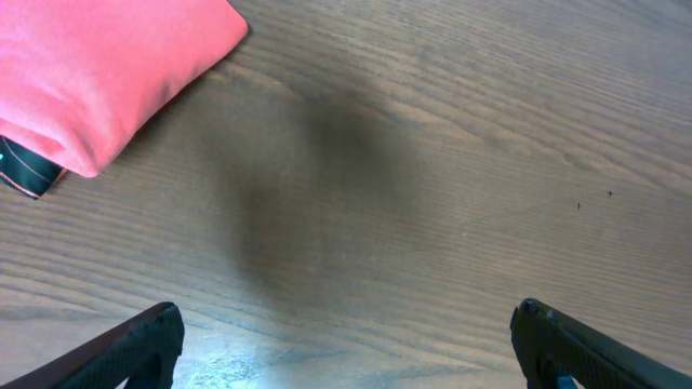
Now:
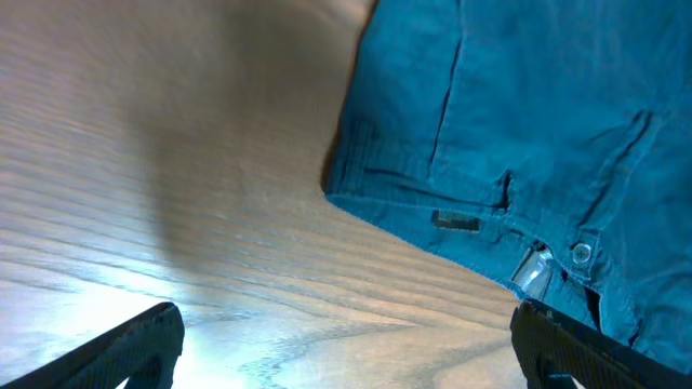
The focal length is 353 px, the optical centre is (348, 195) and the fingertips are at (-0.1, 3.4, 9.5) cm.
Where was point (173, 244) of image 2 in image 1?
[275, 293]
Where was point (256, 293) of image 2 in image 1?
[340, 334]
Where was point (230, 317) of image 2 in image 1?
[320, 354]
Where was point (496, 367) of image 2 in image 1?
out of view
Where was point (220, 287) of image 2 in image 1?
[311, 328]
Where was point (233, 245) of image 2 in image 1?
[320, 294]
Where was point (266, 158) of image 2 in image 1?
[344, 224]
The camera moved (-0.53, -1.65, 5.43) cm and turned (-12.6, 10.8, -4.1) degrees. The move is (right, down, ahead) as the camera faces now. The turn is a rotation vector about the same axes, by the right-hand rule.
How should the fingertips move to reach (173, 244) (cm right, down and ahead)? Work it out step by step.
Same point in image 1: (275, 293)
Lens distortion: small
With the camera's turn undone = (275, 293) rotated by (12.6, -10.8, 4.1) degrees = (201, 208)
Shift in y = 208 - 244 = -36 px
Pixels from centre = 208 - 195 = 13 px
Depth = (focal length · move down - pixels from centre · move ahead) / shift = (353 · (-1.65) - 13 · 5.43) / (-36) = (-582.45 - 70.59) / (-36) = -653.04 / (-36) = 18.1 cm
Right of the camera ≈ -9.1 cm
Down from the camera ≈ 2.6 cm
Offset = (right, down, depth) - fingertips = (-9.1, 2.6, 18.1) - (-0.1, 3.4, 9.5) = (-9.0, -0.8, 8.6) cm
Between the fingers? no
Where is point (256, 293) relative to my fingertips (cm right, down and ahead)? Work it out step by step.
Same point in image 1: (340, 334)
Lens distortion: small
With the camera's turn undone = (340, 334) rotated by (12.6, -10.8, 4.1) degrees = (268, 249)
Shift in y = 249 - 293 = -44 px
Pixels from centre = 249 - 195 = 54 px
Depth = (focal length · move down - pixels from centre · move ahead) / shift = (353 · (-1.65) - 54 · 5.43) / (-44) = (-582.45 - 293.22) / (-44) = -875.67 / (-44) = 19.9 cm
Right of the camera = (x - centre x) · depth / focal length = (256 - 348) · 19.9 / 353 = -5.2 cm
Down from the camera = (y - centre y) · depth / focal length = (293 - 195) · 19.9 / 353 = 5.5 cm
Offset = (right, down, depth) - fingertips = (-5.2, 5.5, 19.9) - (-0.1, 3.4, 9.5) = (-5.1, 2.1, 10.4) cm
Between the fingers? no
